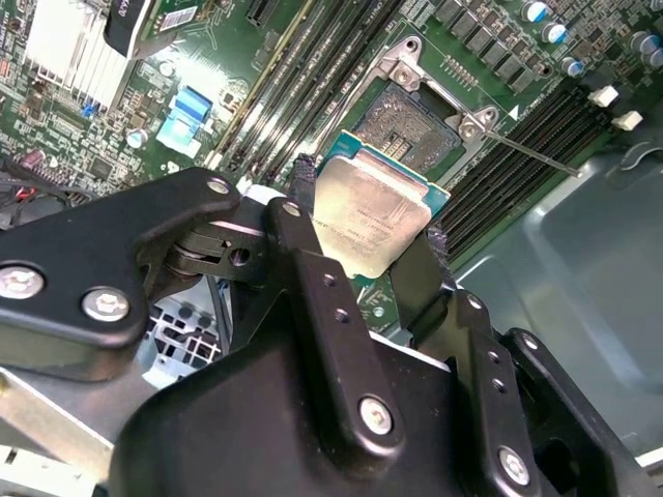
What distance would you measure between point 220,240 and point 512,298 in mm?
181

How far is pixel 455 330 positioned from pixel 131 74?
204 mm

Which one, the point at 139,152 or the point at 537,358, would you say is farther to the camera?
the point at 139,152

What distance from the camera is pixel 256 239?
0.104m

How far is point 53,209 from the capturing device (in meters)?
0.264

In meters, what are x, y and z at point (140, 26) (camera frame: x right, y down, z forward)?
(-0.064, -0.075, 0.138)

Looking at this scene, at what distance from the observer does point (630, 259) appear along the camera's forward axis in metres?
0.183

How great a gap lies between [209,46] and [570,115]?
0.188 m

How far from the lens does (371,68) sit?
20.5 centimetres

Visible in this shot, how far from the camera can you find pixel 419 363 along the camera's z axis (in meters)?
0.091

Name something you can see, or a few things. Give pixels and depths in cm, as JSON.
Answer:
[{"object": "cpu", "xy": [375, 202], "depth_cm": 14.1}]

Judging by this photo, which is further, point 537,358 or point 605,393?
point 605,393

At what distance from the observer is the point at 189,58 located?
20.7 cm

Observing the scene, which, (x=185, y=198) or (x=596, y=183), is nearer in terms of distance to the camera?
(x=185, y=198)

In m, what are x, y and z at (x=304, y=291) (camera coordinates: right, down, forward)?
(-0.005, 0.009, 0.080)

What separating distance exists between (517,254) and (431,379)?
17.8cm

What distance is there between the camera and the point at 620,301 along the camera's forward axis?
17.5 centimetres

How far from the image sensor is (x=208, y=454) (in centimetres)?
5.2
